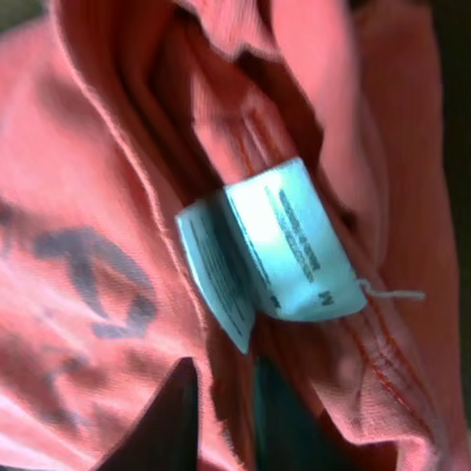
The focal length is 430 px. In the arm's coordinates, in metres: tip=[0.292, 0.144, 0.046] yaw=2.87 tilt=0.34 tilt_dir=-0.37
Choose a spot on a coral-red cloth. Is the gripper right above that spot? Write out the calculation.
Coral-red cloth: pixel (138, 84)
Going straight down, the gripper lands at: (281, 271)
Error right in the picture ≈ -0.031 m
Error up in the picture ≈ 0.063 m
Picture right, in the arm's axes = (cos(yaw), sin(yaw)) = (cos(2.87), sin(2.87)) = (-0.963, 0.268)
Picture up, in the arm's axes = (-sin(yaw), cos(yaw)) = (-0.268, -0.963)
Move = error right × picture right + error up × picture up = -0.031 × (-0.963, 0.268) + 0.063 × (-0.268, -0.963) = (0.013, -0.069) m
New position = tip + move = (0.292, 0.144) + (0.013, -0.069) = (0.305, 0.075) m
Length of the move = √(0.013² + (-0.069)²) = 0.070 m
Lined up (within 0.02 m)? 0.070 ≥ 0.02, so no
